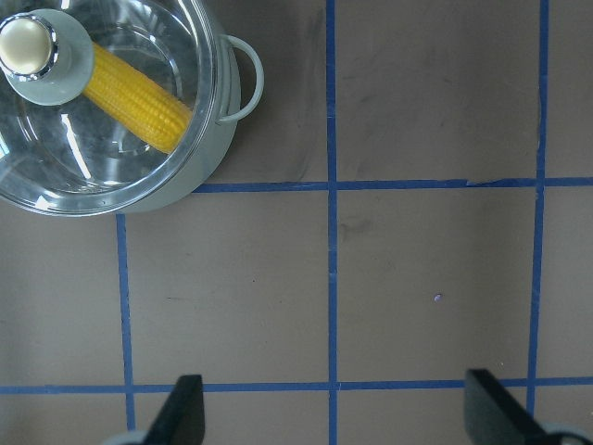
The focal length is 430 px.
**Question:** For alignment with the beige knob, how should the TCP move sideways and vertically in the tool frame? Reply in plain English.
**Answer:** 195 millimetres to the left and 167 millimetres up in the tool frame.

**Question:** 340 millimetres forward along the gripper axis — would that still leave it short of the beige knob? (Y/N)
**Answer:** N

